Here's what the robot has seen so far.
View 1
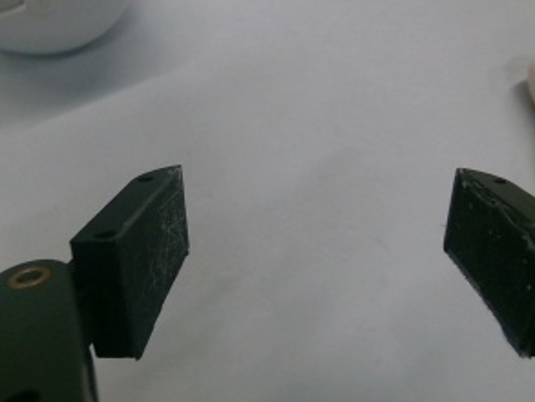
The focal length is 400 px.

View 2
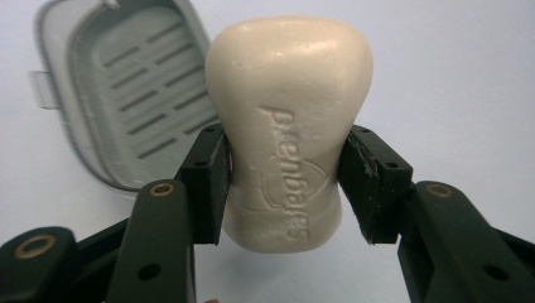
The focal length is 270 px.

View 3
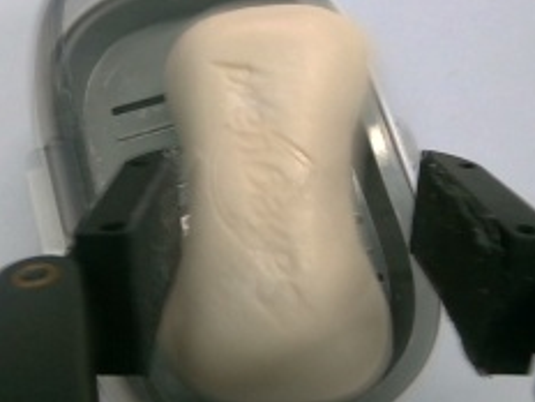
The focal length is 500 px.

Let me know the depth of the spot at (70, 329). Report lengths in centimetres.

approximately 6.3 centimetres

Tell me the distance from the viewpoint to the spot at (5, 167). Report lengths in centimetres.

approximately 16.1 centimetres

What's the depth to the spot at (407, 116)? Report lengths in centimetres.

approximately 17.9 centimetres

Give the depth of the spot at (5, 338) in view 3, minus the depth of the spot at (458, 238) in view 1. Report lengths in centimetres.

-3.8 centimetres

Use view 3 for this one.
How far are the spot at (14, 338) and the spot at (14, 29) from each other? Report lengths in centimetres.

approximately 14.5 centimetres

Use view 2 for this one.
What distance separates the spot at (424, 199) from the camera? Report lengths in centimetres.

approximately 6.8 centimetres

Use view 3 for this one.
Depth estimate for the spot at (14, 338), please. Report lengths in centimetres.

approximately 6.1 centimetres

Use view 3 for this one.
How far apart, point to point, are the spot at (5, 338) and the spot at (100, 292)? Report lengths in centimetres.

approximately 1.7 centimetres

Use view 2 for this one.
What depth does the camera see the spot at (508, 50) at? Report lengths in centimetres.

approximately 23.6 centimetres

